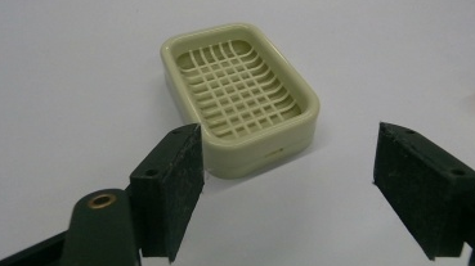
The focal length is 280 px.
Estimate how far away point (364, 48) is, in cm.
28.4
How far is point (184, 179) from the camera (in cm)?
8.2
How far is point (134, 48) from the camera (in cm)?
26.3
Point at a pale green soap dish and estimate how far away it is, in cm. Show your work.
Location: (242, 93)
Edge pixels: (184, 118), (293, 68)
Apparent size = sqrt((293 - 184)^2 + (118 - 68)^2) = 120 px
Physical size ≈ 8.6 cm
Depth = focal length * physical size / apparent size = 280 * 8.6 / 120 = 20.1 cm
